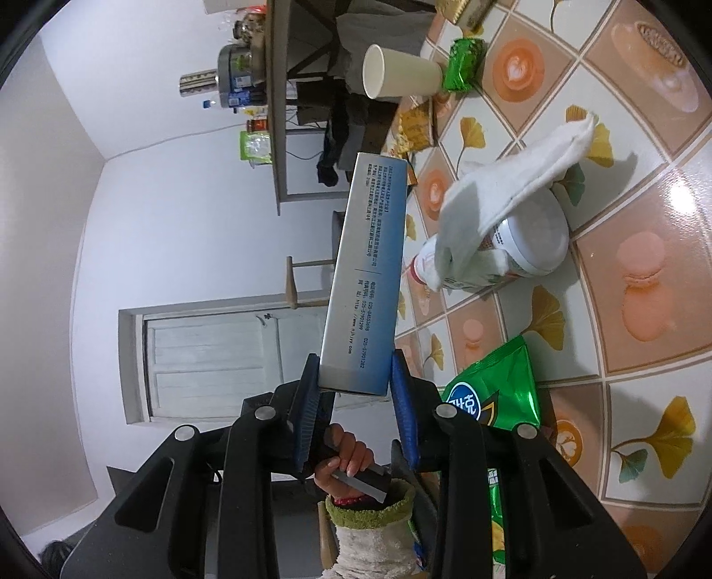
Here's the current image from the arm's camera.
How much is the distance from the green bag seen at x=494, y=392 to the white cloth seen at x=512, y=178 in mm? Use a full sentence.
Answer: Between the green bag seen at x=494, y=392 and the white cloth seen at x=512, y=178, the distance is 171 mm.
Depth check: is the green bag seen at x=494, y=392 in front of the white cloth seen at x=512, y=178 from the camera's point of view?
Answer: no
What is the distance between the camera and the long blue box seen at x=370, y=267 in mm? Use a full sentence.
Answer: The long blue box seen at x=370, y=267 sits 123 mm from the camera.
